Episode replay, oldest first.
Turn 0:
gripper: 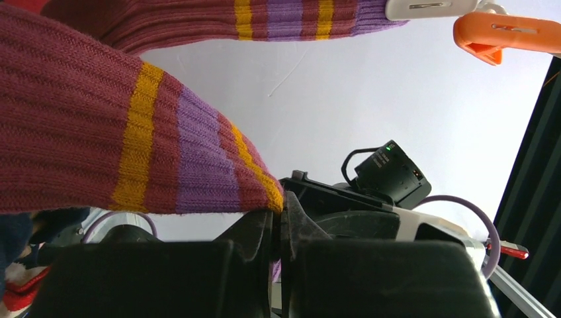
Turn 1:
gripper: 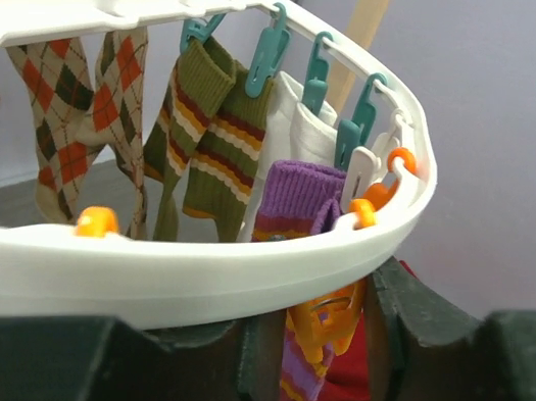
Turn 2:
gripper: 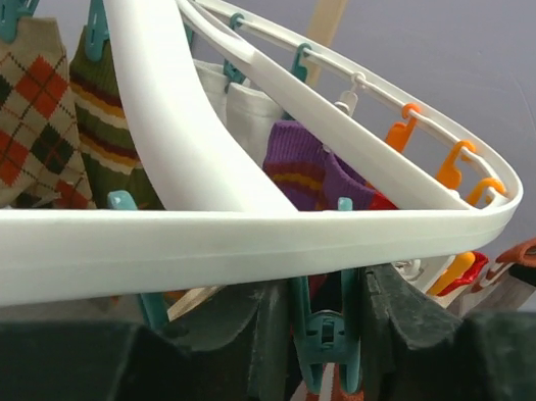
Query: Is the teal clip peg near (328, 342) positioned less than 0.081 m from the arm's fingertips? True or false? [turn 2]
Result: True
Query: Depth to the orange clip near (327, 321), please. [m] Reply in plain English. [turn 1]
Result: Somewhere near 0.130 m.
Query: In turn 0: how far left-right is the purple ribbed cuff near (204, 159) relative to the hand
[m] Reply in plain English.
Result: That's 0.031 m left.
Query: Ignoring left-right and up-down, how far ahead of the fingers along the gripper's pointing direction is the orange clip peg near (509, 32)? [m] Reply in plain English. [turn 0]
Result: I'd say 0.053 m.
